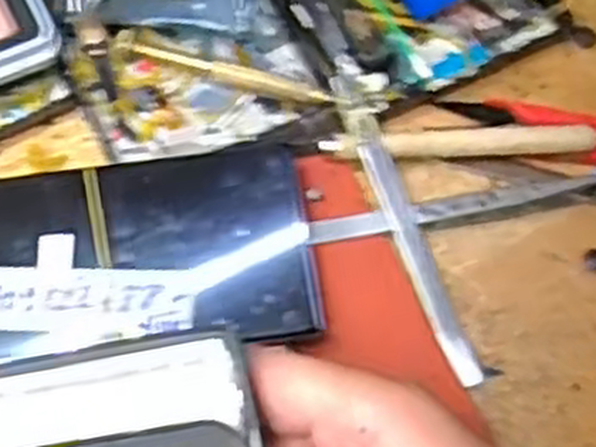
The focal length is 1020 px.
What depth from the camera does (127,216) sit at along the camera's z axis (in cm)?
37.9

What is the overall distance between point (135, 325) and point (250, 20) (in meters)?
0.146

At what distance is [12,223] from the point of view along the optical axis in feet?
1.236

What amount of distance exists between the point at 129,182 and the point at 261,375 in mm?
125

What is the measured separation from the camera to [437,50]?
17.61 inches

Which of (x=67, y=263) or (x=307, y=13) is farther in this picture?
(x=307, y=13)

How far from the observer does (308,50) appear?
1.451 feet

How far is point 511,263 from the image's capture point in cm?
40.8

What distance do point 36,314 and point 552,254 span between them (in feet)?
0.656

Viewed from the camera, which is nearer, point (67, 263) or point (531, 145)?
point (67, 263)

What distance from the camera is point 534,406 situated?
1.270ft

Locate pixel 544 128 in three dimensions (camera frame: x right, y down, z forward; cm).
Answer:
(9.7, -3.8, 41.7)

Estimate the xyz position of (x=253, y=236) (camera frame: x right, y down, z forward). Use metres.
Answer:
(-0.017, 0.005, 0.377)

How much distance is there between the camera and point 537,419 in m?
0.385

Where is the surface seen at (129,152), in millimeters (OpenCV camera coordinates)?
(-69, -29, 414)

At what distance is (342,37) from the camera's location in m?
0.435

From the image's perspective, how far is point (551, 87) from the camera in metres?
0.451

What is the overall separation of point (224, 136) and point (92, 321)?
0.100 metres

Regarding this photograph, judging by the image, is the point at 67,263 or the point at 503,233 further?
the point at 503,233

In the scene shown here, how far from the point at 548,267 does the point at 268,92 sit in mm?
131

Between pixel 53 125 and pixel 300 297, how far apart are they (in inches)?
5.28
